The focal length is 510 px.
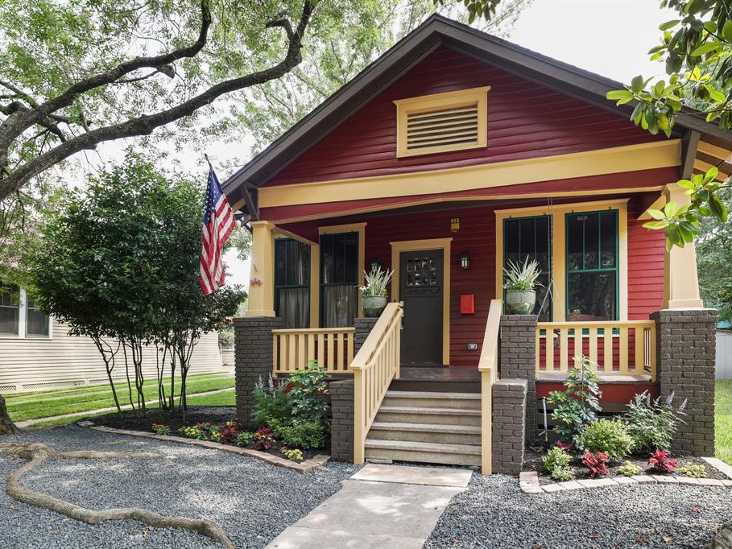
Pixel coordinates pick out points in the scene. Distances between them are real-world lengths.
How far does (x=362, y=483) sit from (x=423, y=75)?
5.76 metres

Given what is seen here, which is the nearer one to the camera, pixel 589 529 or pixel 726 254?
pixel 589 529

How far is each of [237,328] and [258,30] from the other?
6610 millimetres

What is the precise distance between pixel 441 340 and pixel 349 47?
558 inches

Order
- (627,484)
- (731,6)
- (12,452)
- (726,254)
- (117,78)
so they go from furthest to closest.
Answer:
(726,254), (117,78), (12,452), (627,484), (731,6)

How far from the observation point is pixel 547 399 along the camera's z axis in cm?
598

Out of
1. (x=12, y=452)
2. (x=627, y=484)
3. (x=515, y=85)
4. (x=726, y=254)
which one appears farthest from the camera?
(x=726, y=254)

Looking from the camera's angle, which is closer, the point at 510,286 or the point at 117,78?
the point at 510,286

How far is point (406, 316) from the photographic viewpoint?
9.05m

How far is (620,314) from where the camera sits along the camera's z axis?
779 centimetres

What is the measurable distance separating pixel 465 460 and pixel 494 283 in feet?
12.4

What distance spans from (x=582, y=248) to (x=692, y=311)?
235cm

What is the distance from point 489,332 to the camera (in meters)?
6.03

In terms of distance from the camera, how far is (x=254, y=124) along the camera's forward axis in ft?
66.3

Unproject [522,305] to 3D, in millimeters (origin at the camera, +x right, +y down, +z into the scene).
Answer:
(1875, 372, 6162)

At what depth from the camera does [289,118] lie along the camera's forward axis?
2056cm

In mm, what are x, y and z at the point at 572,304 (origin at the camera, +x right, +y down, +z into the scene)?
(3242, 473, 8047)

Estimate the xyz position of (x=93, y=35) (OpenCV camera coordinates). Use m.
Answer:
(-5.29, -4.64, 9.92)

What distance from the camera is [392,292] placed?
912 cm

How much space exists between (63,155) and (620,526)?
28.4ft

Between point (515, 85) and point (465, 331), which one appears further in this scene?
point (465, 331)

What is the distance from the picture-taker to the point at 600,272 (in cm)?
797

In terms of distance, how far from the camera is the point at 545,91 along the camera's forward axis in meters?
6.99
